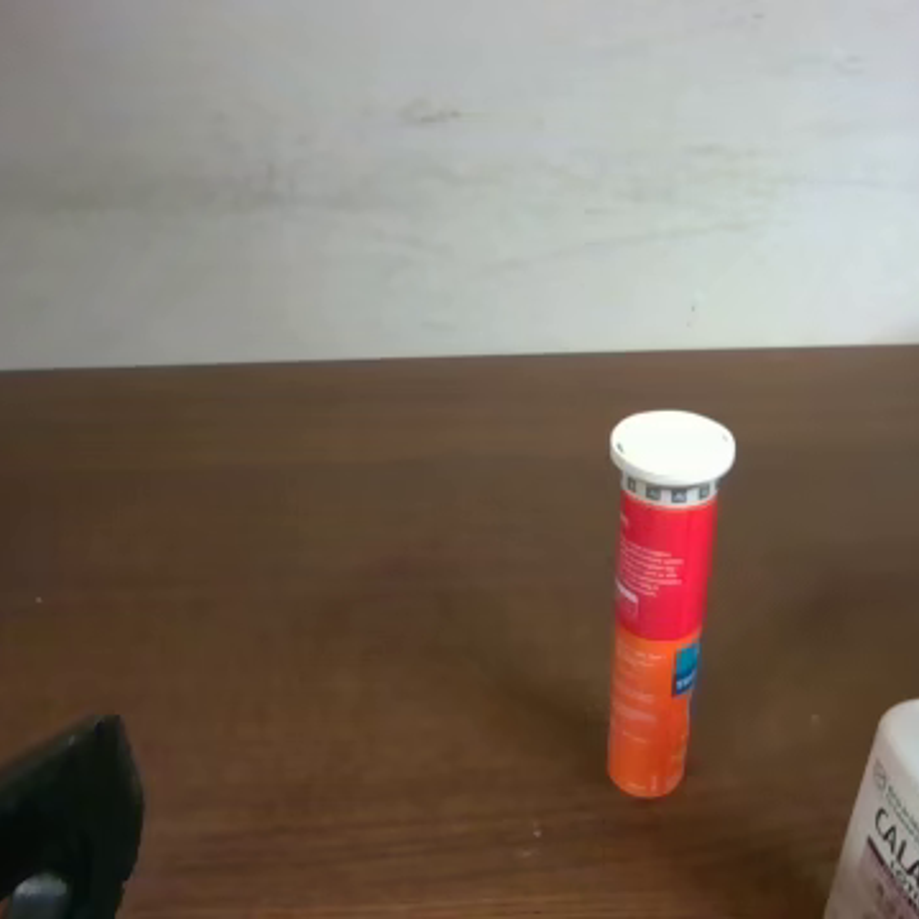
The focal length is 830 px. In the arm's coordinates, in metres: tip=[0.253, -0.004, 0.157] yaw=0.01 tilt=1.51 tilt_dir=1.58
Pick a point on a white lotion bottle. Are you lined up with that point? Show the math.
White lotion bottle: at (899, 813)
Where the gripper would land, going straight down: below the picture
Gap right in the picture ≈ 0.086 m
Gap up in the picture ≈ 0.064 m
Picture right, in the arm's axes = (cos(yaw), sin(yaw)) = (cos(0.01), sin(0.01)) = (1.000, 0.010)
Picture up, in the arm's axes = (-sin(yaw), cos(yaw)) = (-0.010, 1.000)
Move = gap right × picture right + gap up × picture up = 0.086 × (1.000, 0.010) + 0.064 × (-0.010, 1.000) = (0.085, 0.065) m
Target = tip + move = (0.253, -0.004) + (0.085, 0.065) = (0.338, 0.061) m
Distance to move = √(0.085² + 0.065²) = 0.107 m
Lined up (within 0.02 m)? 0.107 ≥ 0.02, so no
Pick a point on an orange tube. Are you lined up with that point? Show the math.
Orange tube: at (659, 613)
Where the gripper would land, going straight down: below the picture
Gap right in the picture ≈ 0.035 m
Gap up in the picture ≈ 0.130 m
Picture right, in the arm's axes = (cos(yaw), sin(yaw)) = (cos(0.01), sin(0.01)) = (1.000, 0.010)
Picture up, in the arm's axes = (-sin(yaw), cos(yaw)) = (-0.010, 1.000)
Move = gap right × picture right + gap up × picture up = 0.035 × (1.000, 0.010) + 0.130 × (-0.010, 1.000) = (0.034, 0.130) m
Target = tip + move = (0.253, -0.004) + (0.034, 0.130) = (0.287, 0.126) m
Distance to move = √(0.034² + 0.130²) = 0.134 m
Lined up (within 0.02 m)? 0.134 ≥ 0.02, so no
